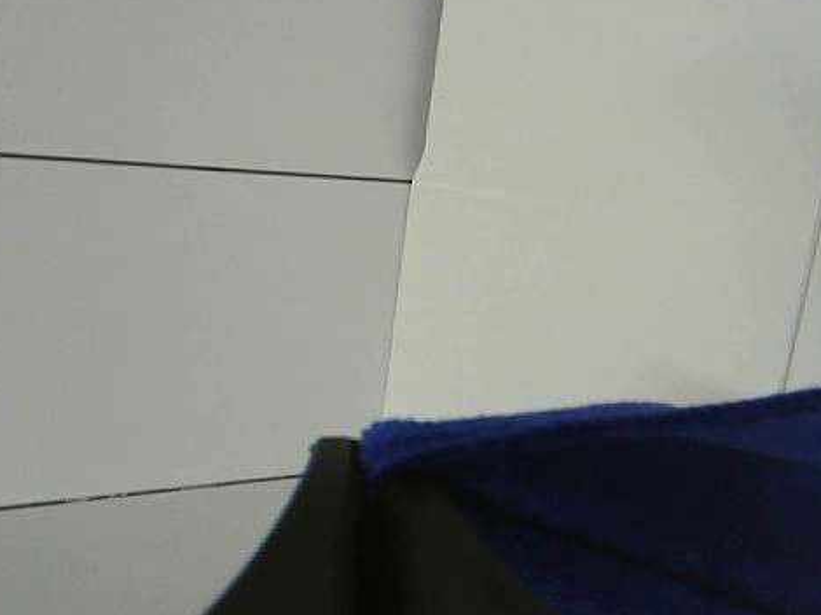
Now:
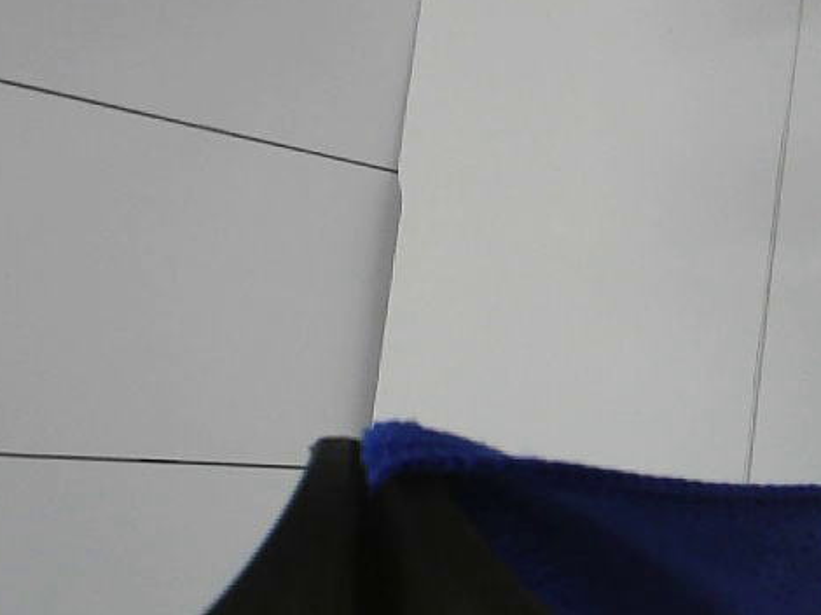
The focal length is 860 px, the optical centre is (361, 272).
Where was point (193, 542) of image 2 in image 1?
[254, 248]
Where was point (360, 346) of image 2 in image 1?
[413, 52]
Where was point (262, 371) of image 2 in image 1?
[313, 78]
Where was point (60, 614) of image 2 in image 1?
[134, 312]
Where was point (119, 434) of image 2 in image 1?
[174, 141]
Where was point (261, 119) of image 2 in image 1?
out of view
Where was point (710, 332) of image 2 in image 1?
out of view
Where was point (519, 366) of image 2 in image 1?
[590, 44]
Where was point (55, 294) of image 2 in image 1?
out of view
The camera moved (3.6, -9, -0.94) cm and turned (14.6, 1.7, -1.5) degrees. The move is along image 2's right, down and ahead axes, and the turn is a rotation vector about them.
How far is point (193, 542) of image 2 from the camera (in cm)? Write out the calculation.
In image 1: (254, 248)
Lens distortion: small
Without the rotation = (254, 248) rotated by (-14.6, -1.7, 1.5) degrees = (223, 468)
Shift in y = 468 − 542 = -74 px
Pixels from centre = 468 − 272 = 196 px
Depth = (focal length × move down − pixels from centre × move ahead) ÷ shift = (860 × (-9) − 196 × (-0.94)) ÷ (-74) = (-7740 − (-184.24)) ÷ (-74) = -7555.76 ÷ (-74) = 102.1 cm
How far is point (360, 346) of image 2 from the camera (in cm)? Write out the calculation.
In image 1: (413, 52)
Lens distortion: small
Without the rotation = (413, 52) rotated by (-14.6, -1.7, 1.5) degrees = (389, 277)
Shift in y = 277 − 346 = -69 px
Pixels from centre = 277 − 272 = 5 px
Depth = (focal length × move down − pixels from centre × move ahead) ÷ shift = (860 × (-9) − 5 × (-0.94)) ÷ (-69) = (-7740 − (-4.7)) ÷ (-69) = -7735.3 ÷ (-69) = 112.1 cm
